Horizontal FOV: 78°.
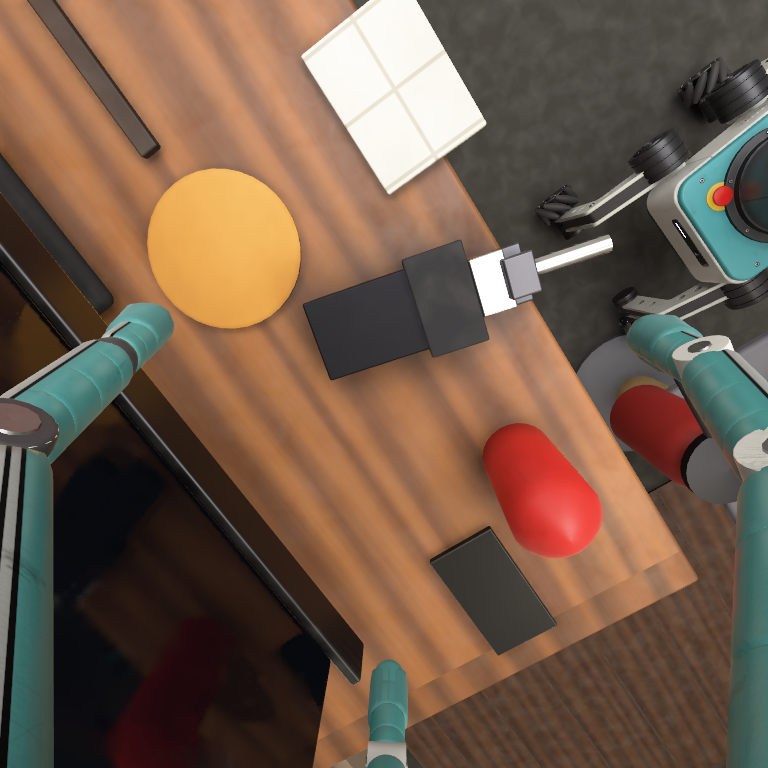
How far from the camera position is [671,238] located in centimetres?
94.8

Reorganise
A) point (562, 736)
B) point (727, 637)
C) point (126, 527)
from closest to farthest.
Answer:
point (126, 527), point (727, 637), point (562, 736)

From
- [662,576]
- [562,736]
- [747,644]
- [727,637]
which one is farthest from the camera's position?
[562,736]

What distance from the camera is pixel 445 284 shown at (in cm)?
38.5

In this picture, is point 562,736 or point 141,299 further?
point 562,736

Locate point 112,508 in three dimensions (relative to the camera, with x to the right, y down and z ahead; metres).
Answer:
(-0.155, 0.071, 0.271)

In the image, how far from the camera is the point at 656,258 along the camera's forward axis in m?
1.247

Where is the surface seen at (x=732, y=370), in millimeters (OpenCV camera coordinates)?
(76, -3, 104)

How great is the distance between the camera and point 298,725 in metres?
0.301

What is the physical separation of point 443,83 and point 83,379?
39.7 centimetres

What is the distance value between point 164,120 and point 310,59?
13.7 cm

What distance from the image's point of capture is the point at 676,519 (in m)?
1.412

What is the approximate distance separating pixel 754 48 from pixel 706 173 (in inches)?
23.88

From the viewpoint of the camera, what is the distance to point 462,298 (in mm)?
387

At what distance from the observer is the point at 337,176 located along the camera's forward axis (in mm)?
419

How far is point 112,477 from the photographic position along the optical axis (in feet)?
0.932

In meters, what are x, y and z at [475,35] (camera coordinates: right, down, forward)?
(0.218, -0.831, 1.136)

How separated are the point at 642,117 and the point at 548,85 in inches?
9.66

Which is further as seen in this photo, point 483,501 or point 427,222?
point 483,501

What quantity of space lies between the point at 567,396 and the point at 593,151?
1.001 meters

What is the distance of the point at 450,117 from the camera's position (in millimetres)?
398

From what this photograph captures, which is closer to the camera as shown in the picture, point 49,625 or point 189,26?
point 49,625

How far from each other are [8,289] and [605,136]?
4.281 ft
